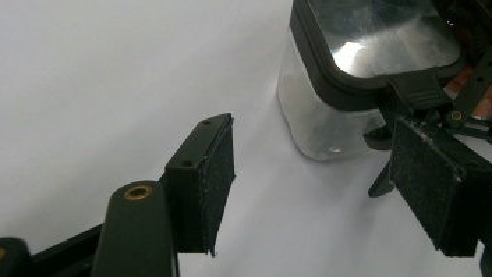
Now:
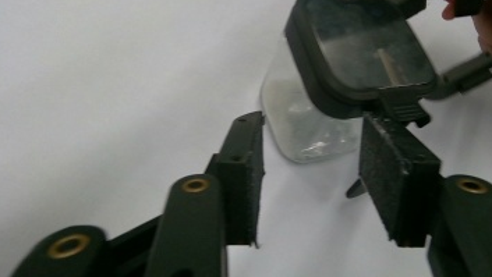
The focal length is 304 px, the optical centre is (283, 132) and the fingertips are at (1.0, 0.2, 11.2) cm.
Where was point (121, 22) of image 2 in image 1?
[129, 21]
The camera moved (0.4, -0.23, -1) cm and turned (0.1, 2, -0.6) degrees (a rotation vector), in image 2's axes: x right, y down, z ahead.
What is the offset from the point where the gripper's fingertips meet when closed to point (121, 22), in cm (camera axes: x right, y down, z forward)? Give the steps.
In image 1: (129, 21)
Lens distortion: small
Without the rotation = (129, 21) rotated by (-0.1, -2, 0.6) degrees = (117, 18)
Shift in x = 117 − 121 = -4 px, too small to triangulate
Depth ≈ 22.9 cm
Right of the camera = (x − centre x) × depth / focal length = (121 − 283) × 22.9 / 304 = -12.2 cm
Down from the camera = (y − centre y) × depth / focal length = (22 − 132) × 22.9 / 304 = -8.3 cm
Offset = (right, down, depth) − fingertips = (-12.2, -8.3, 22.9) − (1.0, 0.2, 11.2) = (-13.2, -8.5, 11.7) cm
If I closed now, would that point be between the fingertips? no
